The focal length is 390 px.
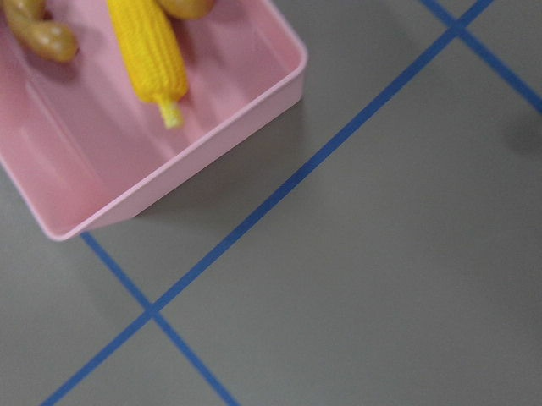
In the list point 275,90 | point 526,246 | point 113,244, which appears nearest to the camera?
point 275,90

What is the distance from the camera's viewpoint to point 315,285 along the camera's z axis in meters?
0.370

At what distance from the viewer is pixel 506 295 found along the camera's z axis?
0.345m

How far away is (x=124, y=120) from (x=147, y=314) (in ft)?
0.641

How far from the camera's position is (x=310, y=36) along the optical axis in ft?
1.195

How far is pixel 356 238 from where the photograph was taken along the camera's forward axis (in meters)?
0.363

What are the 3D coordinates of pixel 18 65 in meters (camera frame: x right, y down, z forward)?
(-0.255, -0.141, 0.395)

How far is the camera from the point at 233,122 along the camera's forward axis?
29.8 centimetres

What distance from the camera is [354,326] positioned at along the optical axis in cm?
36.6

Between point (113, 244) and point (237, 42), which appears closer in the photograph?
point (237, 42)

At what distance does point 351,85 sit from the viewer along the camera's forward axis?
0.360m

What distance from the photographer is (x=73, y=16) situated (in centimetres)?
39.6

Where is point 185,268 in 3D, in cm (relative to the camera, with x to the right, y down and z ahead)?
(-8.4, 6.2, 38.8)

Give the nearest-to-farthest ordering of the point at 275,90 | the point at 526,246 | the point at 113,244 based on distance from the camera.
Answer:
the point at 275,90, the point at 526,246, the point at 113,244

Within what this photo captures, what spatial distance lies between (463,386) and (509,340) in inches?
2.26

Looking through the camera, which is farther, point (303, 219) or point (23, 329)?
point (23, 329)

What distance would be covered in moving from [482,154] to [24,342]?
0.492 meters

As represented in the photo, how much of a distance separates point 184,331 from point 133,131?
0.205m

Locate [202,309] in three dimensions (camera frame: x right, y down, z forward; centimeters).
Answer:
(-6.7, 10.2, 38.7)

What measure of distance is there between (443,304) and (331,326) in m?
0.102

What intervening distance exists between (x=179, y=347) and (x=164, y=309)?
0.040 meters

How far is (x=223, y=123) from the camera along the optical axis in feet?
0.969

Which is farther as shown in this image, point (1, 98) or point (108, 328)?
point (108, 328)
